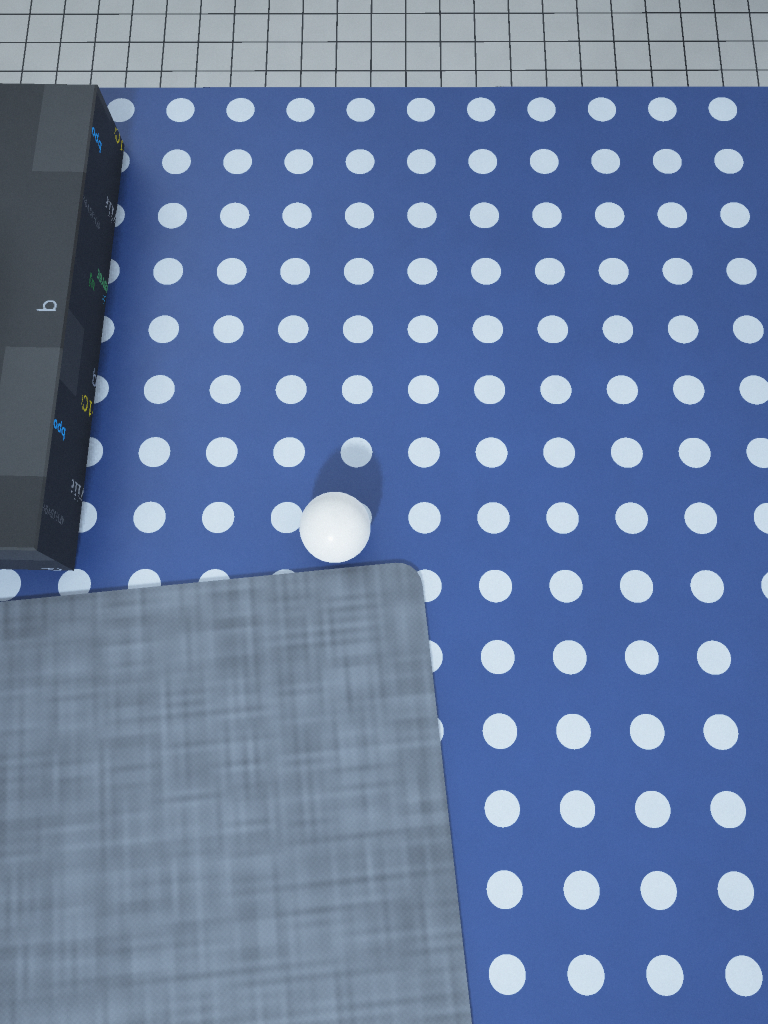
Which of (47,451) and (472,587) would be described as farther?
(472,587)

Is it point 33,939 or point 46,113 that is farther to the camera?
point 46,113

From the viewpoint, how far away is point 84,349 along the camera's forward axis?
31.9 cm

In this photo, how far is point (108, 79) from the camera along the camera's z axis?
114.8 centimetres

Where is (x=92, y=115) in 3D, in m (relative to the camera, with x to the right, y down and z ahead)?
(-0.109, -0.148, 0.323)

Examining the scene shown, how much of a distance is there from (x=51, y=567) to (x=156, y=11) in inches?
44.59

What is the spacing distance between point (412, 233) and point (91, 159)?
0.411ft

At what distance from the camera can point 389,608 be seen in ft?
1.013

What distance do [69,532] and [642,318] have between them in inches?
9.11

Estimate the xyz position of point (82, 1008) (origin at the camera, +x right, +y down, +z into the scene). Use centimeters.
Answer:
(-9.6, 15.9, 27.6)

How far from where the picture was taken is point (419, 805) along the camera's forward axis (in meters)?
0.291

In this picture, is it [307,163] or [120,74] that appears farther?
[120,74]

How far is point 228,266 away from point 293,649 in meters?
0.156

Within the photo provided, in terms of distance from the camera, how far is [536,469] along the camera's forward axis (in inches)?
12.73

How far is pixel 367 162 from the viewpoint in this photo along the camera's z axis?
14.10 inches

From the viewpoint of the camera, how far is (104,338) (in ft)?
1.110

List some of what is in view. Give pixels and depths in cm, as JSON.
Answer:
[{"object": "ball", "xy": [334, 527], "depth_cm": 29.2}]

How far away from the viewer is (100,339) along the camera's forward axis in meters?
0.336
